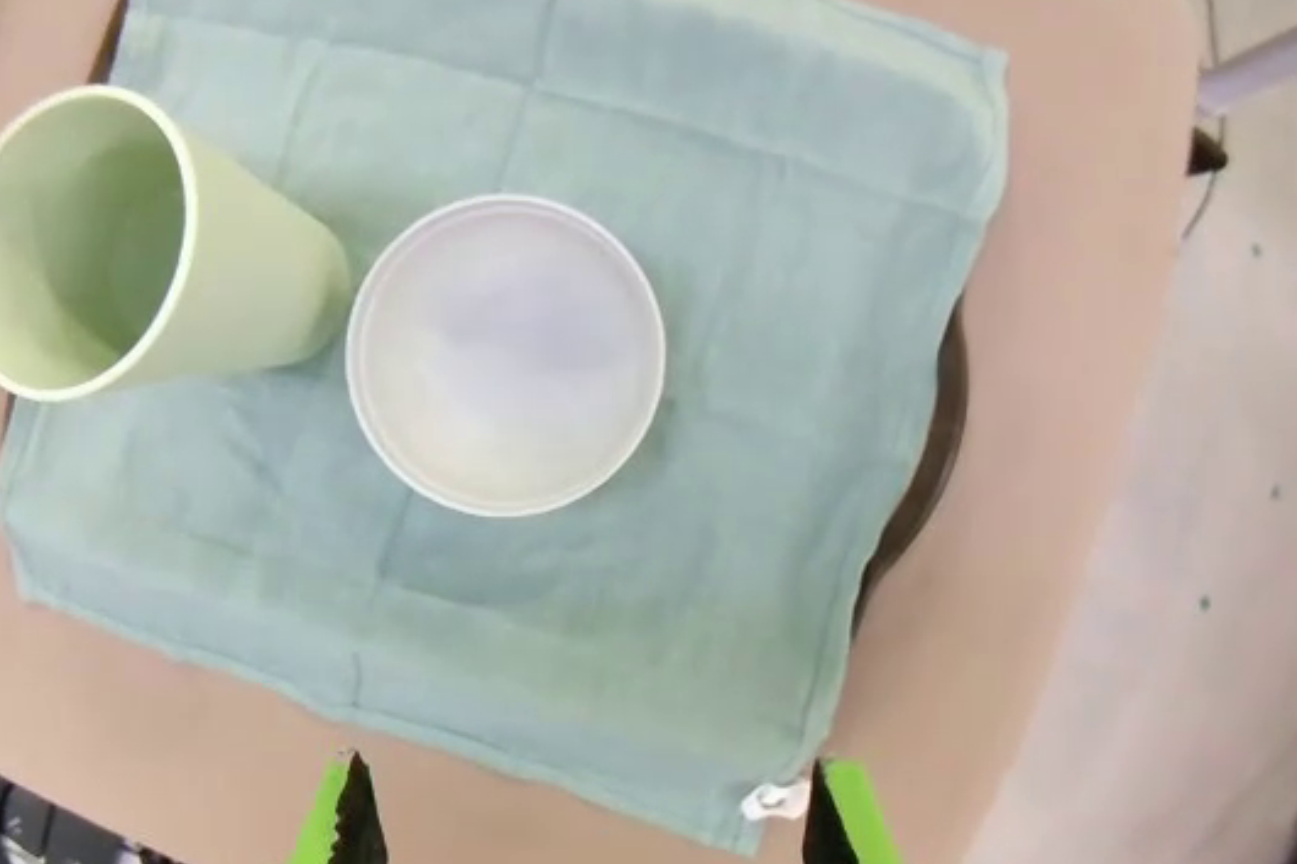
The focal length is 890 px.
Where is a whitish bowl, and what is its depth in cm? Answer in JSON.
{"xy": [502, 353], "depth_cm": 34.9}
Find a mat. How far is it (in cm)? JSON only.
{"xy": [767, 148], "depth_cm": 32.6}
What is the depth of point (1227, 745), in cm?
128.3
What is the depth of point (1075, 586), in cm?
36.1
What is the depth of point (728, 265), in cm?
34.0
